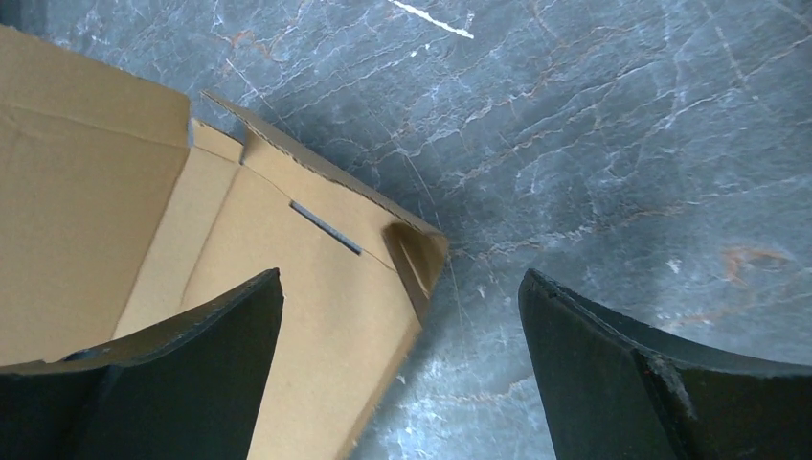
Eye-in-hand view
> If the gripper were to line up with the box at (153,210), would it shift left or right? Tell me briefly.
Left.
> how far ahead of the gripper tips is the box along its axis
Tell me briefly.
Around 6.4 centimetres to go.
